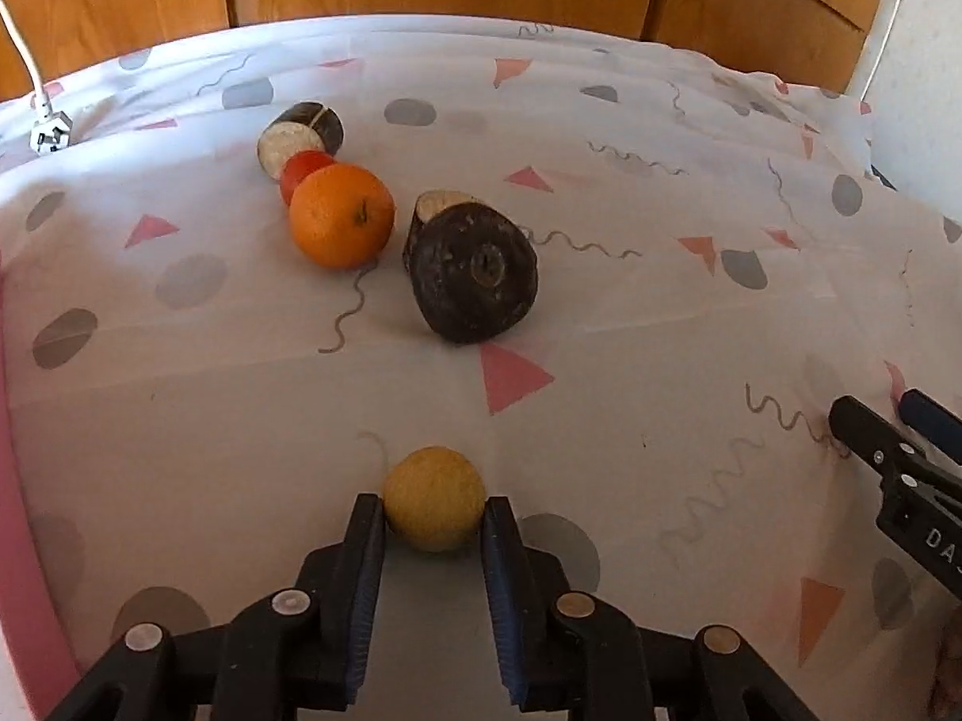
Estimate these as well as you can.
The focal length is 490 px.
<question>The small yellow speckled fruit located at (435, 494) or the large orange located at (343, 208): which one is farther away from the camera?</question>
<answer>Probably the large orange.</answer>
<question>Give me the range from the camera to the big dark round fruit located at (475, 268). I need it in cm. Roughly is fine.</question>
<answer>That's 15 cm.</answer>
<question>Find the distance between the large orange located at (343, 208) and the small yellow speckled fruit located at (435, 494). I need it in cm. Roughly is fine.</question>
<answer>Looks like 10 cm.</answer>
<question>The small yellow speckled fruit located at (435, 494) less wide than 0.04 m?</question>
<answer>yes</answer>
